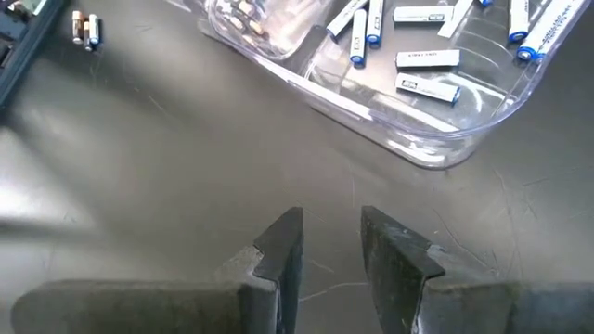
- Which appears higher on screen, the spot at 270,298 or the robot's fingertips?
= the robot's fingertips
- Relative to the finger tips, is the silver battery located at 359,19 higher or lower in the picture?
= higher
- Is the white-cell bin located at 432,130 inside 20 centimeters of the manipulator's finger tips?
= yes
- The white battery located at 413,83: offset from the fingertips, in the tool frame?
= right by 6.9 centimeters / up by 3.7 centimeters / forward by 12.8 centimeters
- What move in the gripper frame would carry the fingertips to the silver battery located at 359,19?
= right by 3.6 centimeters / up by 8.4 centimeters / forward by 17.5 centimeters
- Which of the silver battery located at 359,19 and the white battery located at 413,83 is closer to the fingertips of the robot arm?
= white battery
